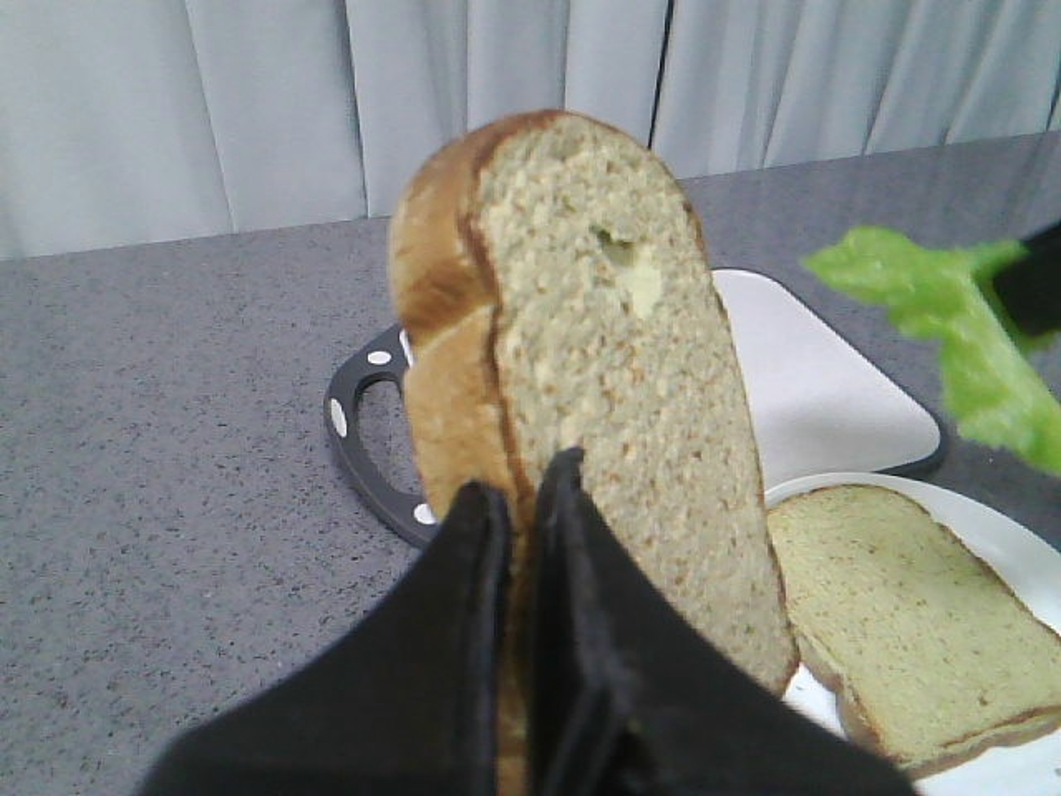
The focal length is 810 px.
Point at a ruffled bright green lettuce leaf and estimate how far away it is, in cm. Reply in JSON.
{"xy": [937, 294], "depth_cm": 33.2}
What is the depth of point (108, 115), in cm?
62.3
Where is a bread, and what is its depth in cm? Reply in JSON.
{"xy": [937, 662], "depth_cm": 34.9}
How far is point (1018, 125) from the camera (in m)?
0.955
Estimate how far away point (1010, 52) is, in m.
0.886
